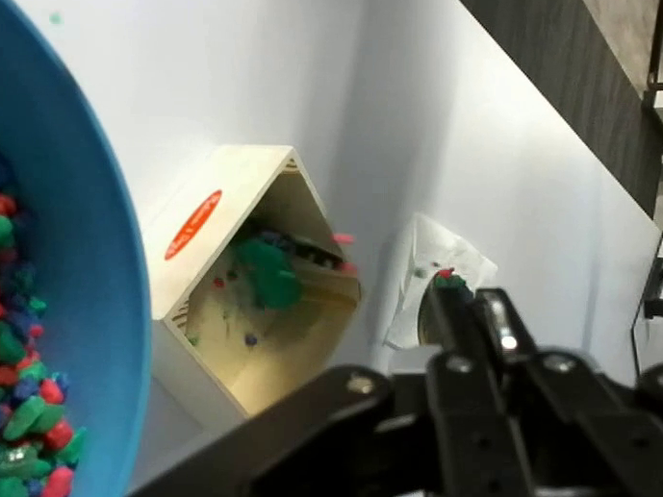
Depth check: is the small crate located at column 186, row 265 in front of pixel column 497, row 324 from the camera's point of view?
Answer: no
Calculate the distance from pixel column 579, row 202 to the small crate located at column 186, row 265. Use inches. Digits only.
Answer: 30
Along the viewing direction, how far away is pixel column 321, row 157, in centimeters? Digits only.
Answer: 53
